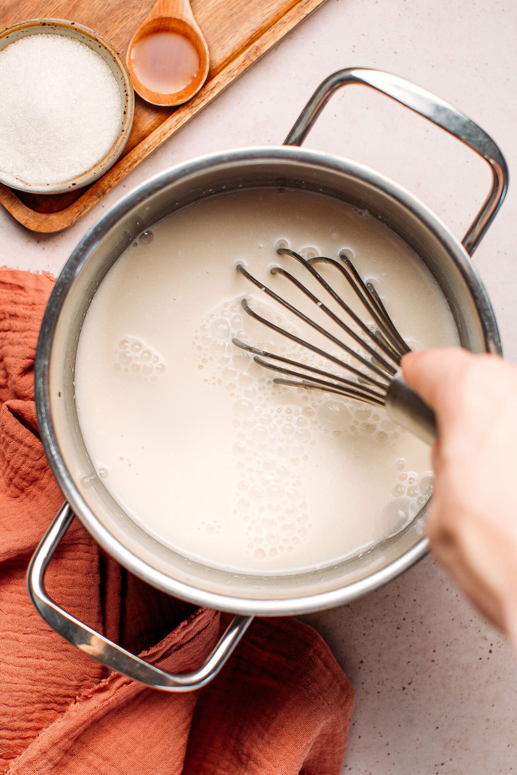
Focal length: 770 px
Query: How much is the width of the metal whisk seen at <371, 341>? Roughly is fine. Reply in plain English.
Result: 0.06 meters wide.
Query: How much is the width of the white liquid in pot seen at <230, 406>? Roughly is fine. Reply in plain English.
Result: 0.22 meters wide.
Query: How much is the width of the stainless steel pot seen at <69, 329>? Roughly is fine. Reply in plain English.
Result: 0.22 meters wide.
Query: How much is the width of the pot rim seen at <45, 355>? Roughly is fine. Reply in plain English.
Result: 0.23 meters wide.
